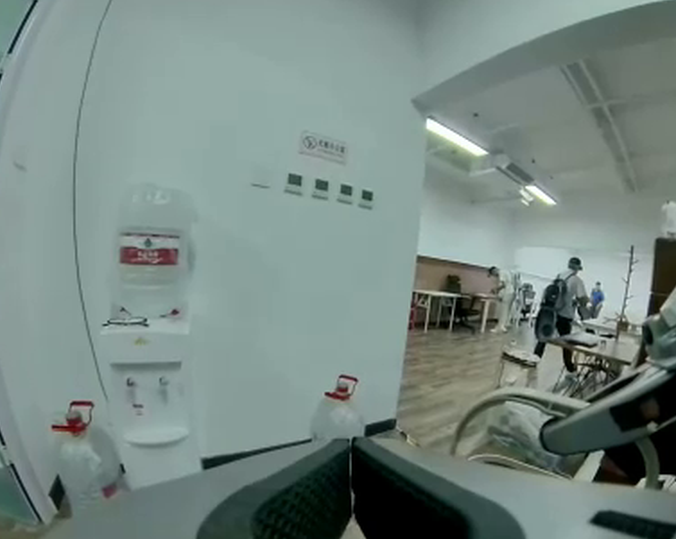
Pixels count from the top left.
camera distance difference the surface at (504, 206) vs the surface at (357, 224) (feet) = 11.5
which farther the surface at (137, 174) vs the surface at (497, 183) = surface at (497, 183)
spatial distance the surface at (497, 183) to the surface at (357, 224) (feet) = 14.1
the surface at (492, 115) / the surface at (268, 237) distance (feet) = 12.0
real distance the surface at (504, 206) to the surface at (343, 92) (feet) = 15.9
